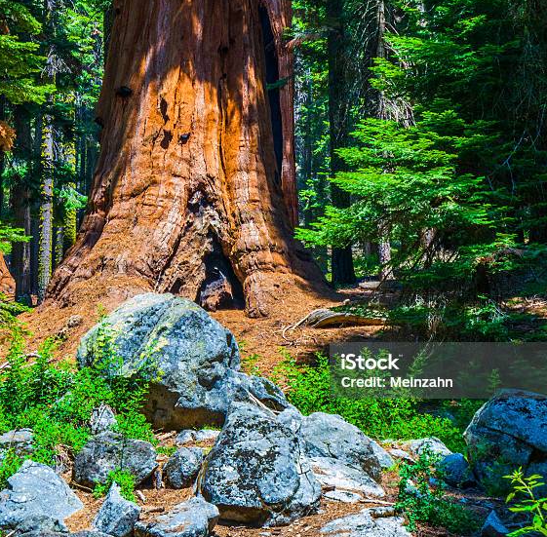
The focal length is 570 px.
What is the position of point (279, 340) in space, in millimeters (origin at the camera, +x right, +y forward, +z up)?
(92, 8984, -1133)

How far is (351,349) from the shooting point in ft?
27.8

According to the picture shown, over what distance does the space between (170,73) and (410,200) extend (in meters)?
5.60

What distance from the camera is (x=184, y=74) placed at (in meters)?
10.7

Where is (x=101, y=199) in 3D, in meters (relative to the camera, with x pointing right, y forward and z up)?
(-3.12, 10.43, 1.26)

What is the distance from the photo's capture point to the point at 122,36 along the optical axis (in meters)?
11.3

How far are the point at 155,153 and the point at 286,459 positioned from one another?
283 inches

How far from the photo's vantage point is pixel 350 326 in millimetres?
9746

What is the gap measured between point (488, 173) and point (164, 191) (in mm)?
5293

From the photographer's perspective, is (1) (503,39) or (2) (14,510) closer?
(2) (14,510)

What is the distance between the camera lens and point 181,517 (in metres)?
3.82

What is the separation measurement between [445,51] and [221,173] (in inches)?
182

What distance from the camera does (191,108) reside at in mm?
10621

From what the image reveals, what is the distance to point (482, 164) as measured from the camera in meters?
8.09

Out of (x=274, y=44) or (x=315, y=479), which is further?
(x=274, y=44)

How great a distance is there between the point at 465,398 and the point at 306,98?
31753 millimetres

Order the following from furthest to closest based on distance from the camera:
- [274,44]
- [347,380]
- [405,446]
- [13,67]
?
[274,44] > [13,67] > [347,380] > [405,446]

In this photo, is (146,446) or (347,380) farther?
(347,380)

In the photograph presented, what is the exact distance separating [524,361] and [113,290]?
5919 mm

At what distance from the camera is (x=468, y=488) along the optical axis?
17.0 ft

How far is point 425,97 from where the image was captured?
8.91 meters

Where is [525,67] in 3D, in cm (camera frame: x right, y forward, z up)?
(334, 761, 267)

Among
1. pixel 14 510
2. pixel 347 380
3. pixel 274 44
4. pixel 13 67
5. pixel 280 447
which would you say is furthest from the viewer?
pixel 274 44
